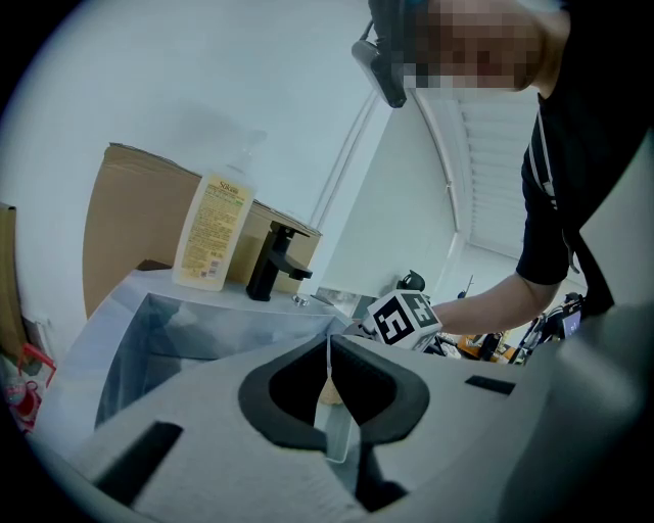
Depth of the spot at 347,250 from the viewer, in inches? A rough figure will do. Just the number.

37

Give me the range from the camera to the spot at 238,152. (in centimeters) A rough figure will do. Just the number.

30

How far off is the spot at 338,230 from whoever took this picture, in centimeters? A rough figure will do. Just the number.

54

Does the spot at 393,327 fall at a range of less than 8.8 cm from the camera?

no

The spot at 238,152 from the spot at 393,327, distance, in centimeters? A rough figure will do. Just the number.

48

